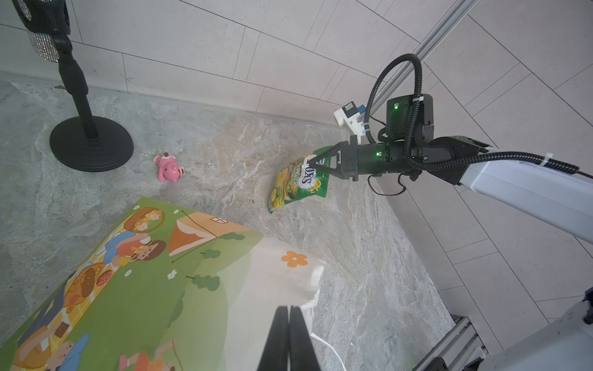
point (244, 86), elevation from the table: 6.0 cm
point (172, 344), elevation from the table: 19.0 cm
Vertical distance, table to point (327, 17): 27.3 cm
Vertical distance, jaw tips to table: 30.6 cm
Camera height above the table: 40.2 cm
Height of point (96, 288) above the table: 11.1 cm
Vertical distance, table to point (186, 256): 16.1 cm
